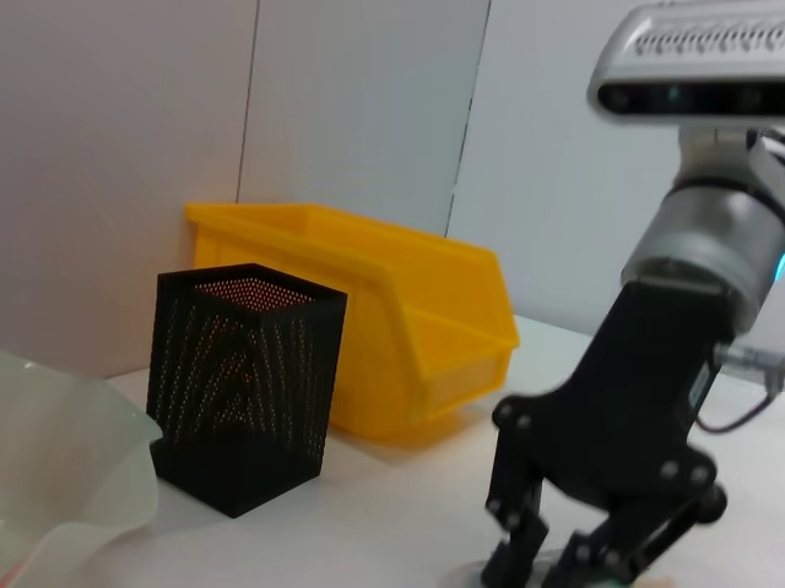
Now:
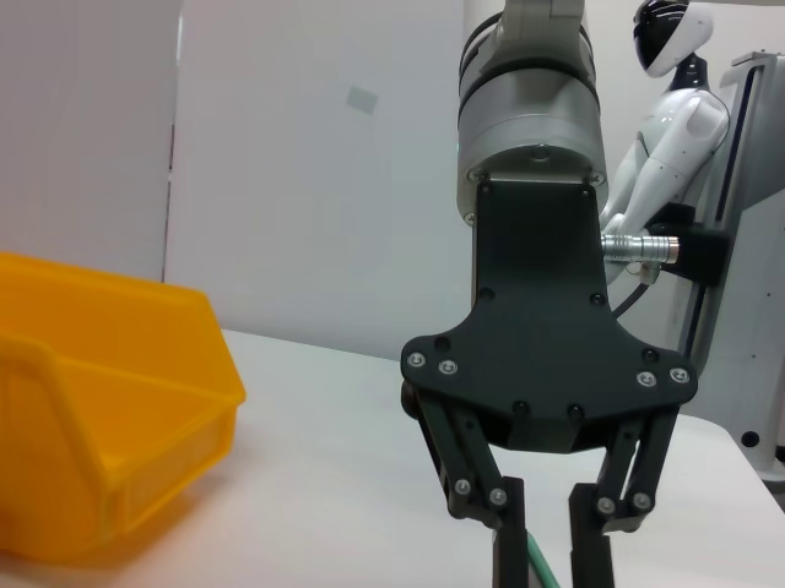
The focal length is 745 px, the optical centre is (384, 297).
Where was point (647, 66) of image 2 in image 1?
out of view
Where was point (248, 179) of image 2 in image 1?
[524, 175]
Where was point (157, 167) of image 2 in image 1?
[447, 161]
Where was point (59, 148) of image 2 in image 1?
[371, 144]
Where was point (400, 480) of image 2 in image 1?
hidden
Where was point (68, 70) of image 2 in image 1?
[385, 78]
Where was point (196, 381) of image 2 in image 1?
[480, 325]
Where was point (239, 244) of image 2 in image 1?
[510, 233]
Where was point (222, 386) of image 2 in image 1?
[501, 331]
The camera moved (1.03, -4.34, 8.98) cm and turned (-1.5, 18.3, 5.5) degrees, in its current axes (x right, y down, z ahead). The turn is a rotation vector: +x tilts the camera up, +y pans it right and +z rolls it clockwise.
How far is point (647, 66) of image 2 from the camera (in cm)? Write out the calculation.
In image 1: out of view, so can't triangulate
Depth ≈ 191.6 cm
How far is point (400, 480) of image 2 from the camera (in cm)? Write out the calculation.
In image 1: hidden, so can't triangulate
Depth ≈ 51.4 cm
